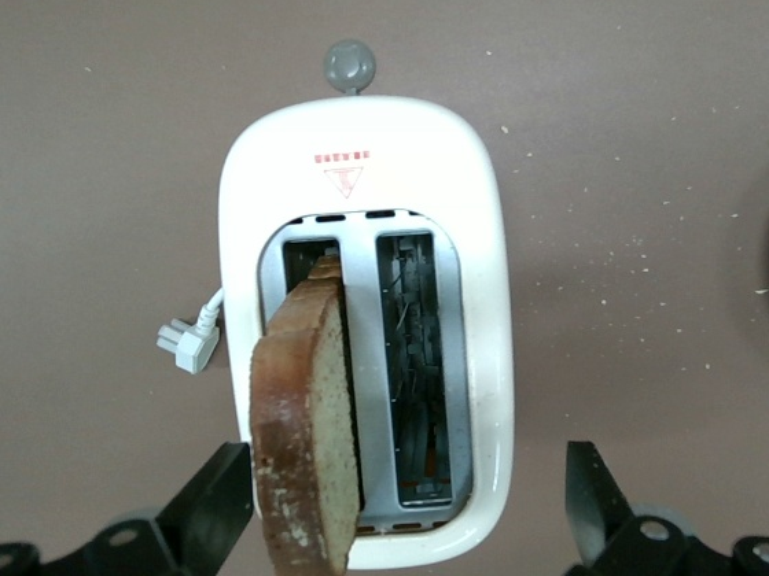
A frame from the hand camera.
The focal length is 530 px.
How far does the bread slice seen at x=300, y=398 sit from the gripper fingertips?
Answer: The fingertips are 3.9 cm from the bread slice seen at x=300, y=398.
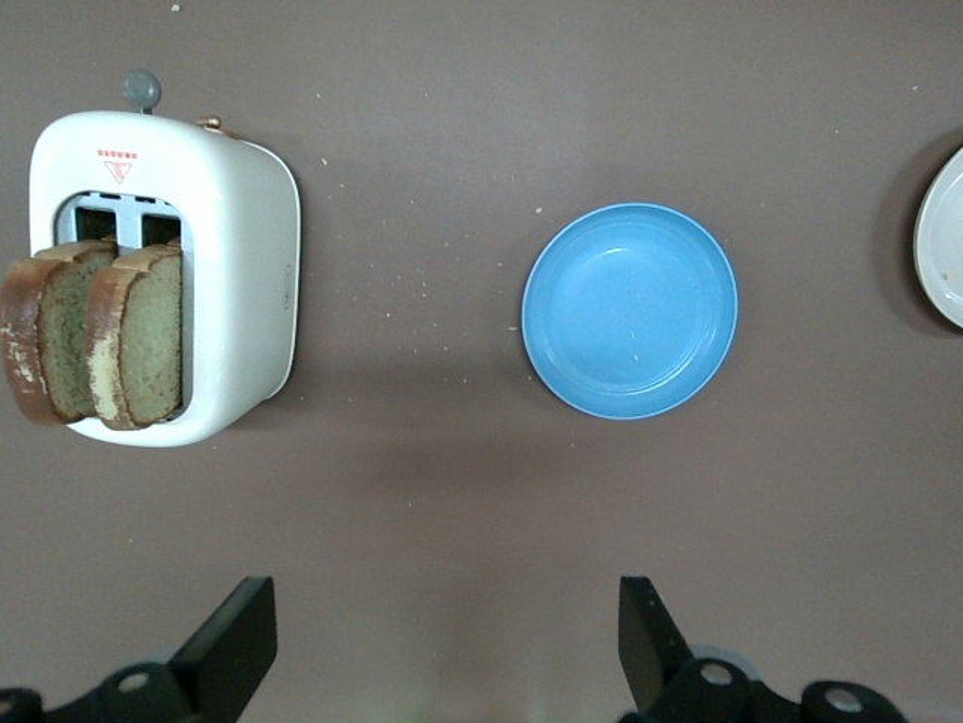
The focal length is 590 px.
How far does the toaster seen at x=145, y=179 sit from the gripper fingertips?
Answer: The fingertips are 33.8 cm from the toaster seen at x=145, y=179.
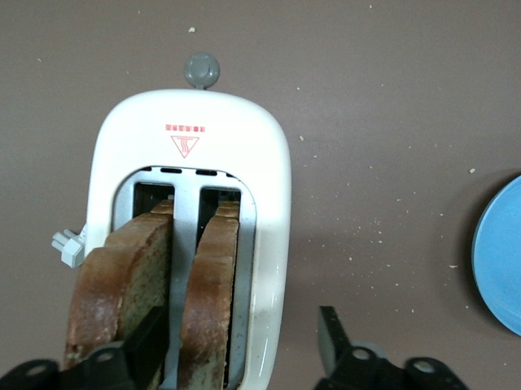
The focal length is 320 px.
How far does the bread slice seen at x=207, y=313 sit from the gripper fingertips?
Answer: The fingertips are 4.6 cm from the bread slice seen at x=207, y=313.
